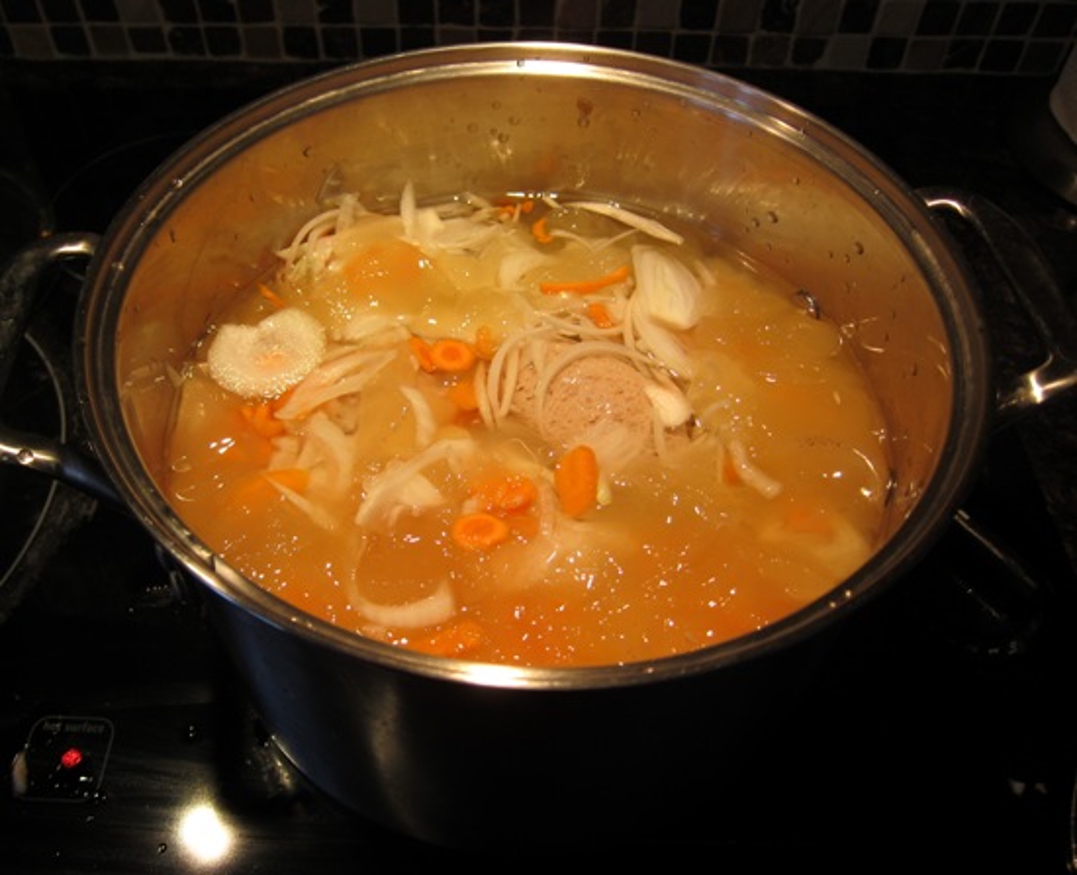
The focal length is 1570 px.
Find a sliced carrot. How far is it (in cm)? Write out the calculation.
Position in the image: (586, 282)
Edges: (543, 292), (627, 275)
Apparent span = sqrt((627 - 543)^2 + (292 - 275)^2) = 86 px
Actual span: about 3.0 cm
Distance from the camera = focal length * actual span / apparent span = 1570 * 3.0 / 86 = 54.8 cm
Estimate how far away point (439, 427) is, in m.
0.504
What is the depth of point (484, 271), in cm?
54.8
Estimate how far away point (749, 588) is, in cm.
46.6
